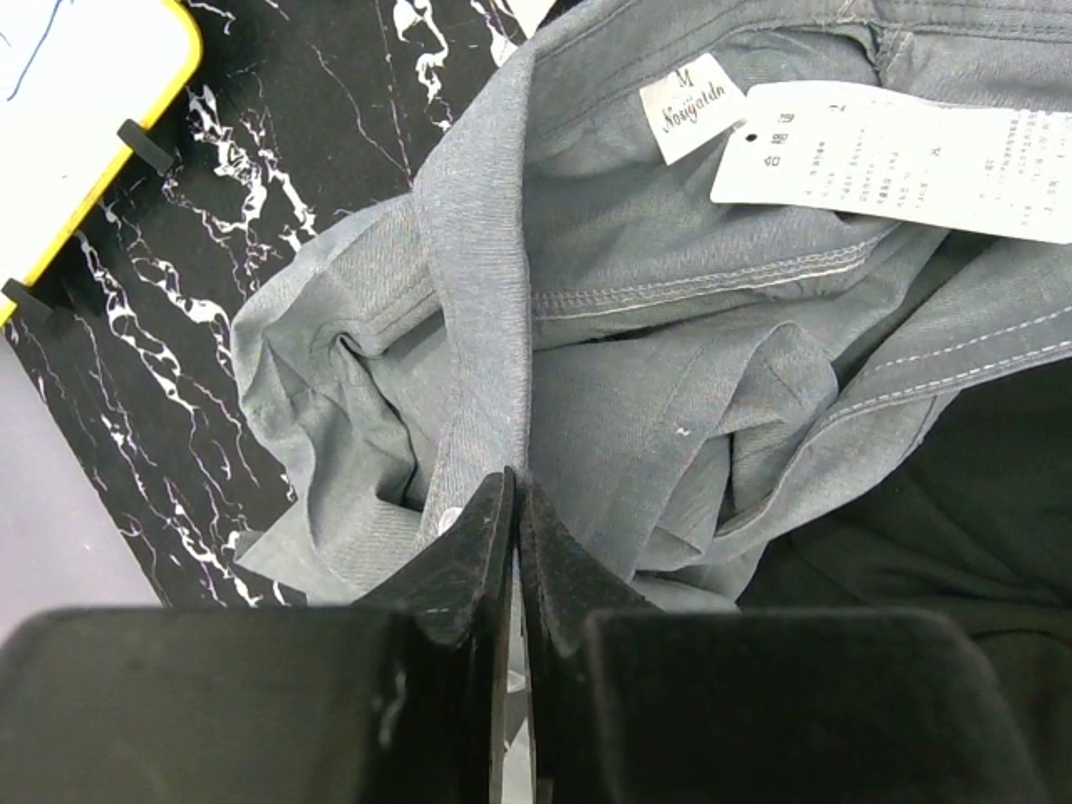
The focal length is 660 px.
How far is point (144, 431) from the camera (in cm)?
45.1
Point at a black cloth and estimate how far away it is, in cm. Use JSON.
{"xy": [962, 536], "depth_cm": 25.2}
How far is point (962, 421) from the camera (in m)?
0.245
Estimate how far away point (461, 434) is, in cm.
16.8
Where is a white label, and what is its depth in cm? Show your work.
Pixel: (694, 104)
Edges: (651, 129), (733, 83)
Span in the image = sqrt((733 - 651)^2 + (129 - 83)^2) = 94 px
Real span ≈ 3.0 cm
Distance = focal length * real span / span in the image = 660 * 3.0 / 94 = 21.1 cm
